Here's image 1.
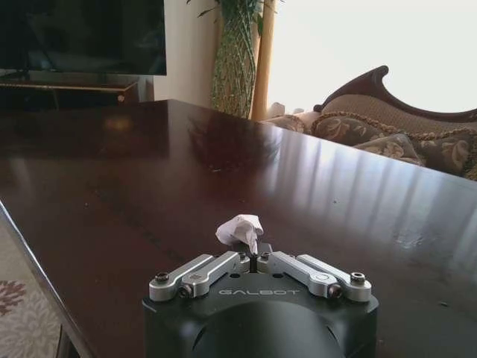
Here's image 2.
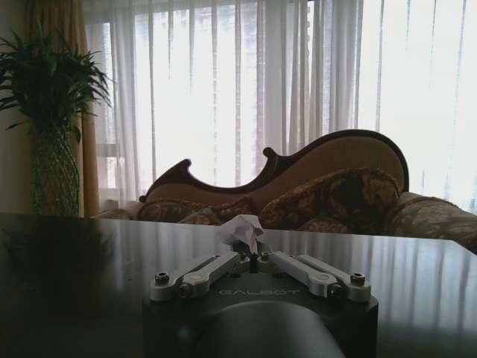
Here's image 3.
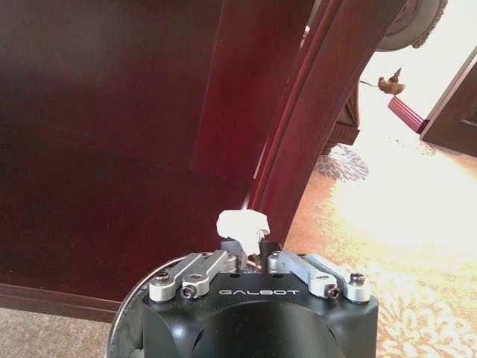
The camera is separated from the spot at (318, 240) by 83.3cm.
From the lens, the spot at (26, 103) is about 72.7cm away.
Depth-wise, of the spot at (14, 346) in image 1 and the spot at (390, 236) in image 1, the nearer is the spot at (390, 236) in image 1.
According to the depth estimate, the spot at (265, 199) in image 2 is 172.7cm from the camera.
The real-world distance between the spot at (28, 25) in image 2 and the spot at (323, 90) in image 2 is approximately 260.6cm.
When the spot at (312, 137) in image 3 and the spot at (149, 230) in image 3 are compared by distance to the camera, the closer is the spot at (312, 137) in image 3.
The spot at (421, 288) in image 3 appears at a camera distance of 78.9cm.
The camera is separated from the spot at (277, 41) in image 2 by 227.7cm.
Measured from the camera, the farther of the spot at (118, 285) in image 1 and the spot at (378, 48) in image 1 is the spot at (378, 48) in image 1.
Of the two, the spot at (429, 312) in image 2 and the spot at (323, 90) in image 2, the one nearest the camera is the spot at (429, 312) in image 2.
